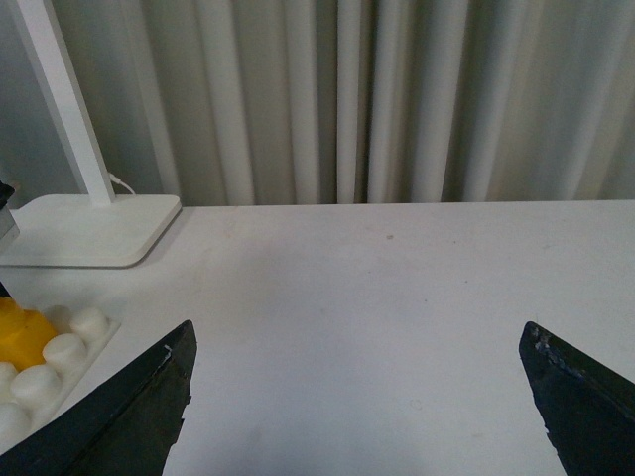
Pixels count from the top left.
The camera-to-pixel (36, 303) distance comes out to 38 centimeters.
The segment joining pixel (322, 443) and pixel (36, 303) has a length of 32 centimeters.
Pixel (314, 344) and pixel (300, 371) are 3 centimeters apart.
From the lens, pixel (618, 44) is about 46 centimeters away.
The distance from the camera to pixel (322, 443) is 25 centimeters.
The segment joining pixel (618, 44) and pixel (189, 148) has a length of 57 centimeters.
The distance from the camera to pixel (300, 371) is 31 centimeters.
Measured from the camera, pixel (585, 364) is 8 centimeters away.
